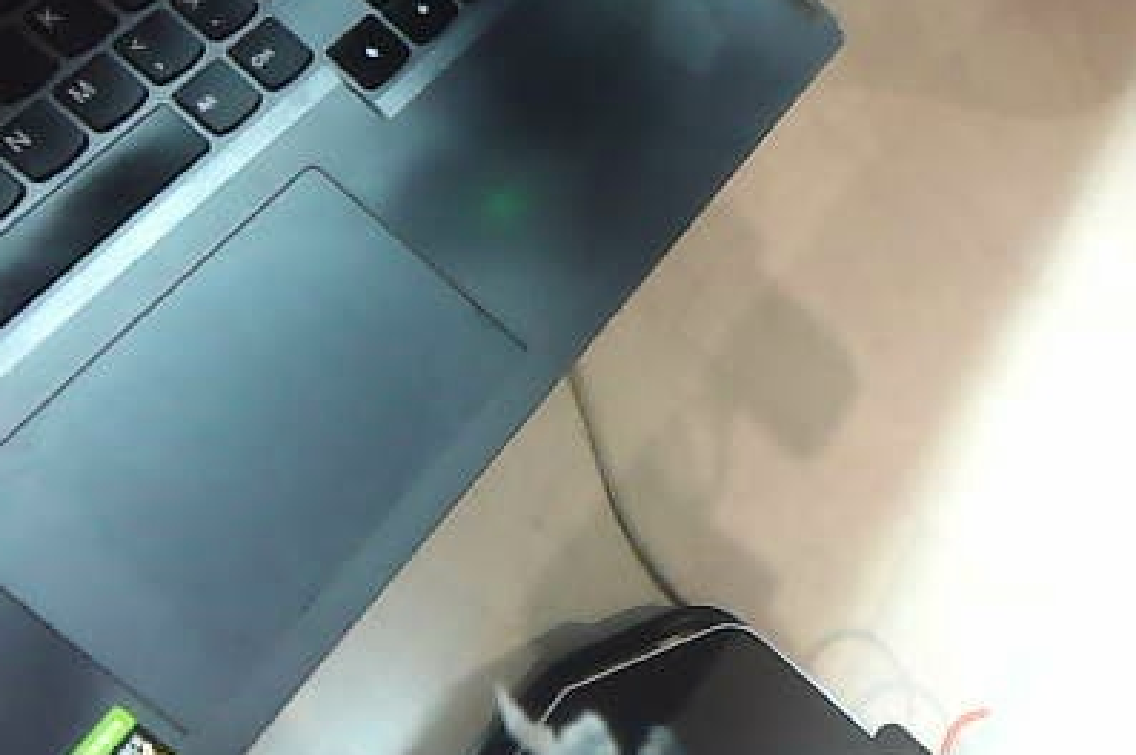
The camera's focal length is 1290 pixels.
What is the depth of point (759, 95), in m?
0.410
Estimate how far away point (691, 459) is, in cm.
120.1
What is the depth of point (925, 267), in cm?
137.6
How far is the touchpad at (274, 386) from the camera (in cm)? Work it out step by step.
Real size ~ 11.9 cm
Edge pixels: (58, 629), (401, 244)
Size in the image = sqrt((401 - 58)**2 + (629 - 244)**2) = 516 px
Distance = focal length * real size / size in the image = 1290 * 11.9 / 516 = 29.8 cm
